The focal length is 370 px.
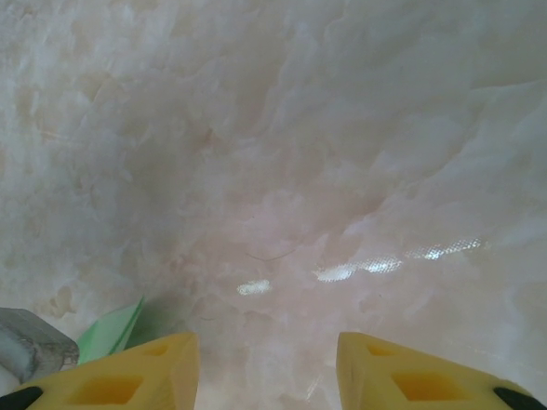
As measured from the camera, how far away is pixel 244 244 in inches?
8.67

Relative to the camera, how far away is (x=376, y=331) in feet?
0.58

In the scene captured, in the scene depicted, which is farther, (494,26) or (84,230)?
(84,230)

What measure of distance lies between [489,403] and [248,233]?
169 mm

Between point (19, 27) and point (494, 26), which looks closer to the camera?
point (494, 26)

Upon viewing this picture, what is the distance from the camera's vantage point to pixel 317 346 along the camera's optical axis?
0.19 m

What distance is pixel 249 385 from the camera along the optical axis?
0.21 metres

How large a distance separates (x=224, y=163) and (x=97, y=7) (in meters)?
0.21

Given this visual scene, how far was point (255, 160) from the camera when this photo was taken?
219mm

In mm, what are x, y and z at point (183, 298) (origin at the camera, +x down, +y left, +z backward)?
(63, 60, -244)

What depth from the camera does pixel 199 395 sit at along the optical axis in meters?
0.23

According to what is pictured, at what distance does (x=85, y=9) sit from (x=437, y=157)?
0.33 metres

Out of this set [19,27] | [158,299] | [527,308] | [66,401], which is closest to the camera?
[66,401]

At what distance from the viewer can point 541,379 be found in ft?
0.47

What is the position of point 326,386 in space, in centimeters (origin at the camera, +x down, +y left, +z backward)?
(9.4, -2.8, -18.8)

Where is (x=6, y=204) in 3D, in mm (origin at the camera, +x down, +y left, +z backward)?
(-1, 290, -387)

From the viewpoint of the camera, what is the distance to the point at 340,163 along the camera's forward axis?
0.19 metres

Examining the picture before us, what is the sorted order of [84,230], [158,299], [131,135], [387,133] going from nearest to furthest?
[387,133] < [158,299] < [131,135] < [84,230]

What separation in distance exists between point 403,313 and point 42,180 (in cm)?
34.4

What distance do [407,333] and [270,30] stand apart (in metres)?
0.18

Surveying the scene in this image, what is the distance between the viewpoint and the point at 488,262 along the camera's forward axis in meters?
0.15

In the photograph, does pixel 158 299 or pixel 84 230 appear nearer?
pixel 158 299

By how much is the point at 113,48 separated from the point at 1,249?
258 millimetres
